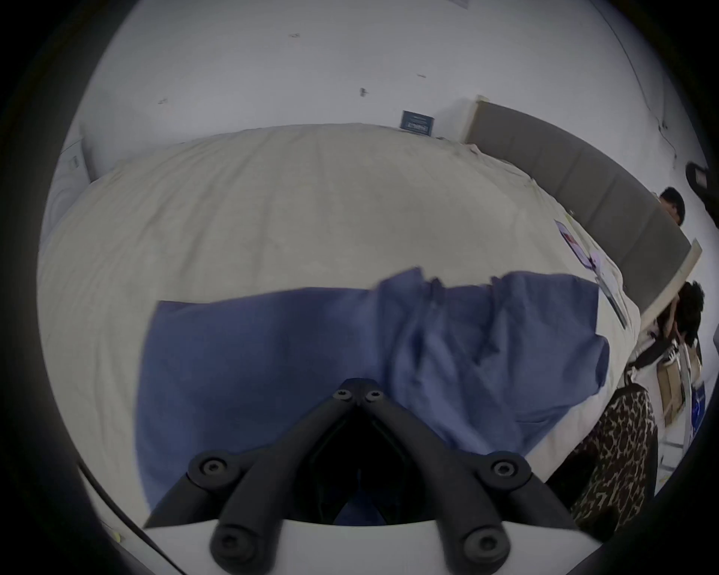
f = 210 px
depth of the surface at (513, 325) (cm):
14.1
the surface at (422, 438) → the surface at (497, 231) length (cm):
33.7
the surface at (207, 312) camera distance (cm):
12.7
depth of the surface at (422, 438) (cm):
5.9
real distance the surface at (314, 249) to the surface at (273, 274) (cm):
4.7
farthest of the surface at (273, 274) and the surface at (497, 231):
surface at (497, 231)
